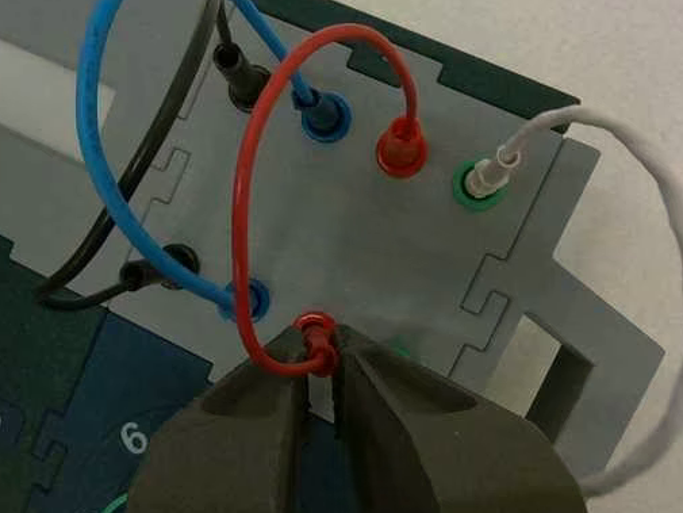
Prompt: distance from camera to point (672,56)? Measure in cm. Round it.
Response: It's 24 centimeters away.

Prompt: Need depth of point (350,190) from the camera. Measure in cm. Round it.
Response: Approximately 16 centimeters.

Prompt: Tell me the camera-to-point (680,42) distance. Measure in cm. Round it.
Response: About 24 centimeters.

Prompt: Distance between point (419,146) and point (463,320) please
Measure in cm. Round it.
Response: About 5 centimeters, straight-line.

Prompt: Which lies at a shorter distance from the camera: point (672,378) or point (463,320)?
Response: It's point (463,320).

